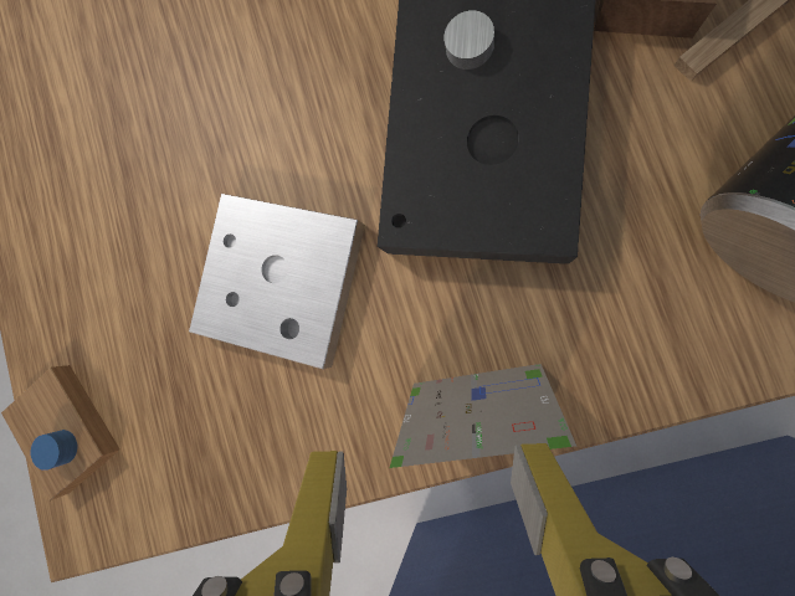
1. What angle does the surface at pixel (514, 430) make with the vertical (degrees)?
16 degrees
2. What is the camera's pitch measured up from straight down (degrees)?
13 degrees
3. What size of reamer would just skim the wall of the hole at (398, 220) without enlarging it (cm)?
0.8 centimetres
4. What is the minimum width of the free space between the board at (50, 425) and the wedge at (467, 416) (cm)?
19.3 centimetres
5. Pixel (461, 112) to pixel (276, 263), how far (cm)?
12.8 centimetres
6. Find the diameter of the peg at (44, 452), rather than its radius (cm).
2.1 centimetres
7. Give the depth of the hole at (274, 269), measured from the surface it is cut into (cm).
0.4 centimetres
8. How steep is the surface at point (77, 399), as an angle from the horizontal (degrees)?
89 degrees
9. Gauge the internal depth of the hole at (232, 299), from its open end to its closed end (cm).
0.5 centimetres
